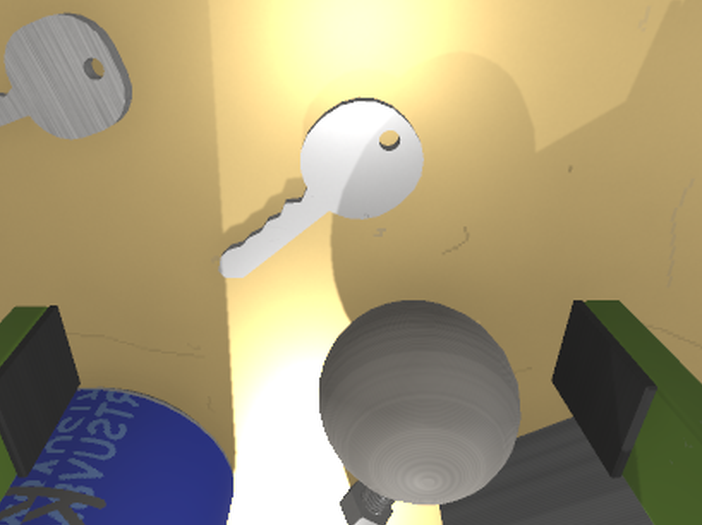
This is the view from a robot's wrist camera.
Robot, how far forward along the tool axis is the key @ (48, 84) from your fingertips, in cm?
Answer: 1.4cm
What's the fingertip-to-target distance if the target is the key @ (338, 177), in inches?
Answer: 1.4in
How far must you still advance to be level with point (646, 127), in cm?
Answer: 1.0cm
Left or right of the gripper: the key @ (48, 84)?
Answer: left
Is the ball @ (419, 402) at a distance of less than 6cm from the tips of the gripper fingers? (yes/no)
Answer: yes
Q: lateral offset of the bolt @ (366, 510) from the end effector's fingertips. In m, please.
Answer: 0.016m right
